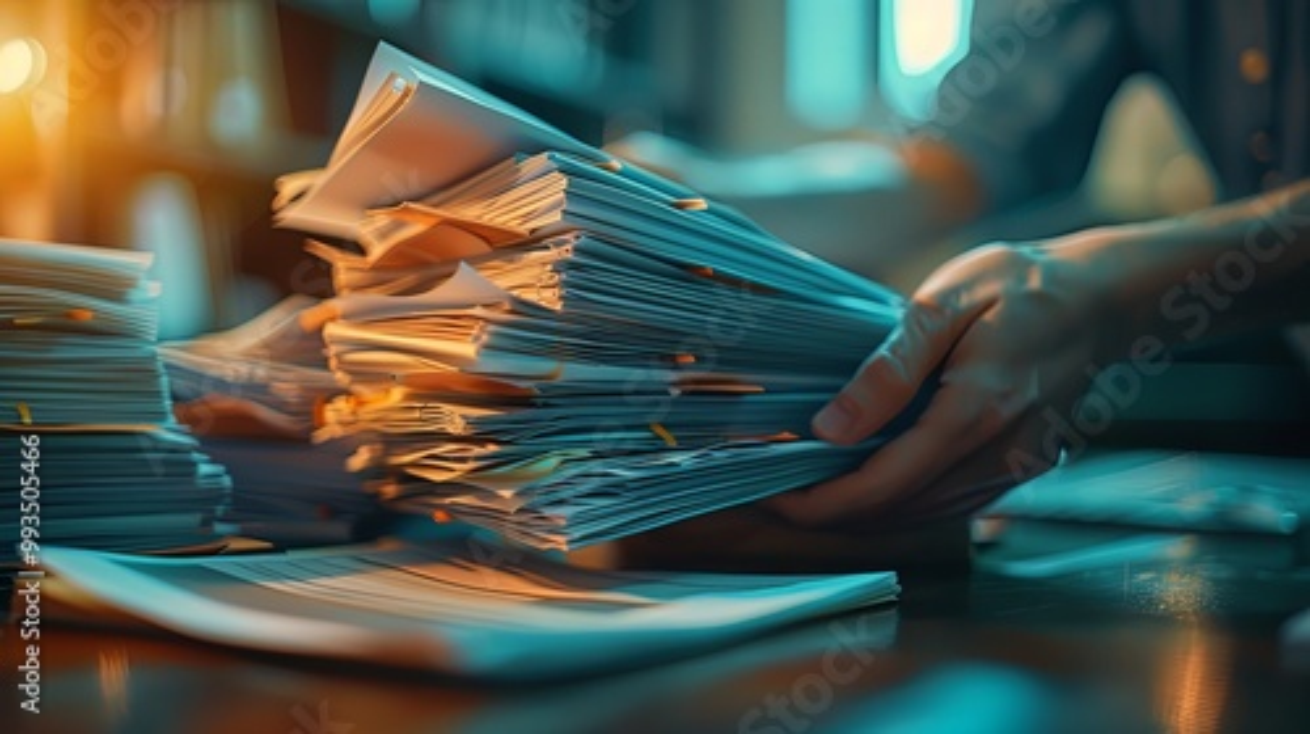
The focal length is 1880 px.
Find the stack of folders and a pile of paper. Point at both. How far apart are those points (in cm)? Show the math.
Stack of folders: at (564, 326), depth ≈ 68.1 cm
Pile of paper: at (454, 606), depth ≈ 64.4 cm
Difference across the image ≈ 10.3 cm
Depth difference = 68.1 − 64.4 = 3.7 cm
Straight-line distance = √(difference across the image² + depth difference²) = √(10.3² + 3.7²) = 10.9 cm
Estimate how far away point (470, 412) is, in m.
0.675
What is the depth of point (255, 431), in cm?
86.4
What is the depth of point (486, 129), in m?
0.689
